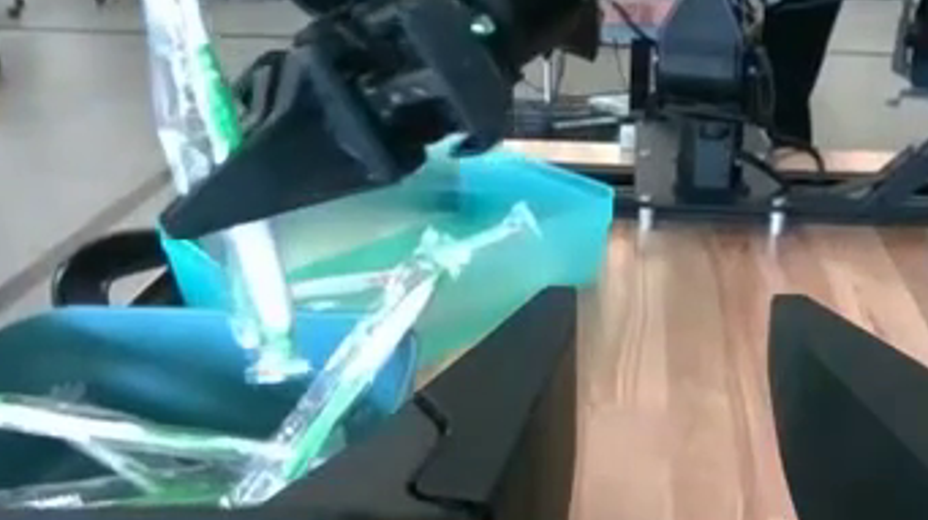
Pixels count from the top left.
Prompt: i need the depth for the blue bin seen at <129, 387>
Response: ~439 millimetres

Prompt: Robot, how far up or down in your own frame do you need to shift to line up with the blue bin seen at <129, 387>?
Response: 187 millimetres down

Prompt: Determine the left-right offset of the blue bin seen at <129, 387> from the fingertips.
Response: 245 millimetres to the left

